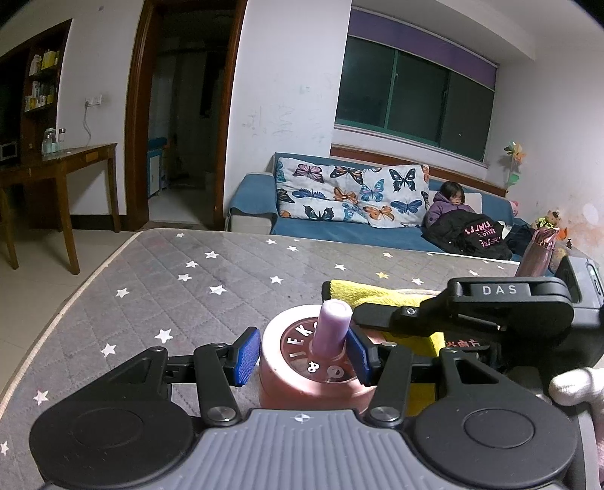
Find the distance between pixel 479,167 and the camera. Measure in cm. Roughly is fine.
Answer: ~268 cm
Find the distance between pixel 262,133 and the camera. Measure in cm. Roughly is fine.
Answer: ~193 cm
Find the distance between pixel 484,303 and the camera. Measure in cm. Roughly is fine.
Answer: ~13 cm
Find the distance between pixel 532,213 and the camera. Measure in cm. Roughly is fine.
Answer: ~208 cm
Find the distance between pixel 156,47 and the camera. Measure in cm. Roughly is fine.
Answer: ~165 cm
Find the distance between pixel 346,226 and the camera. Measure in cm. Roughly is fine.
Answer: ~178 cm
